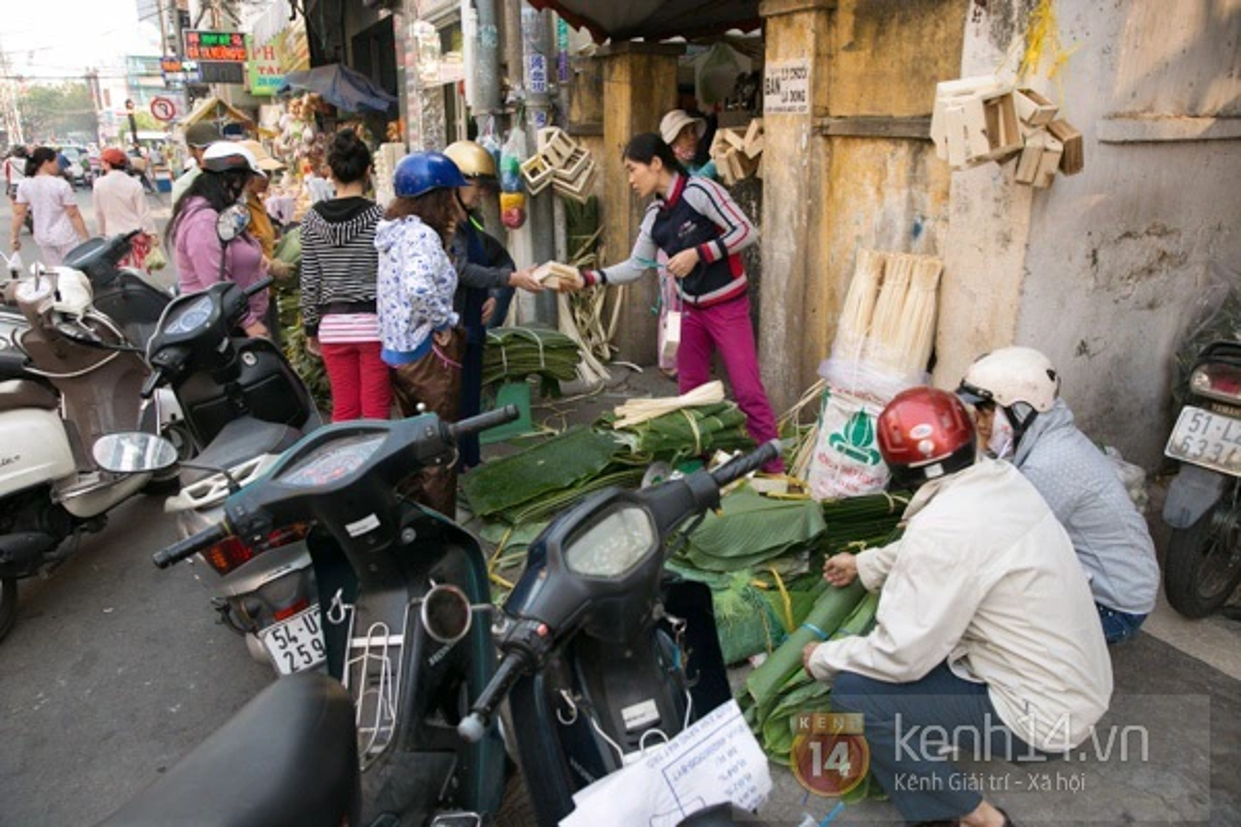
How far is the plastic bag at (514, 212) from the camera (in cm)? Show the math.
Edges: (512, 191), (512, 229)
Real span ≈ 30.0 cm
Span in the image = 229 - 191 = 38 px
Focal length ≈ 890 px
Depth = focal length · real span / span in the image = 890 · 30.0 / 38 = 702.6 cm
